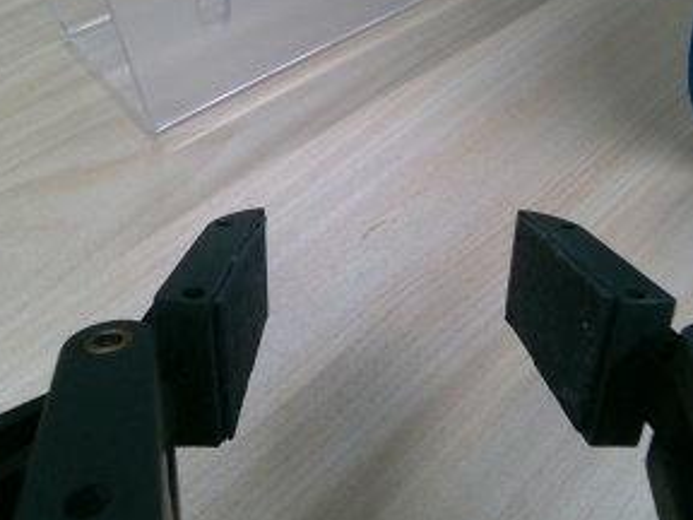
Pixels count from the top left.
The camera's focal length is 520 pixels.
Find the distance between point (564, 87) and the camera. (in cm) I'd estimate 18.9 centimeters.
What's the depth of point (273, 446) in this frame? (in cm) Approximately 12.0 centimeters.
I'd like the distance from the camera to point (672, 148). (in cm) About 17.5 centimeters.
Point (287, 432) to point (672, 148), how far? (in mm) I'd say 157 millimeters.
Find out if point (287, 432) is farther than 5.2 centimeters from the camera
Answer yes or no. Yes.
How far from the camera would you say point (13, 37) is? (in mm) Looks like 190 millimeters.
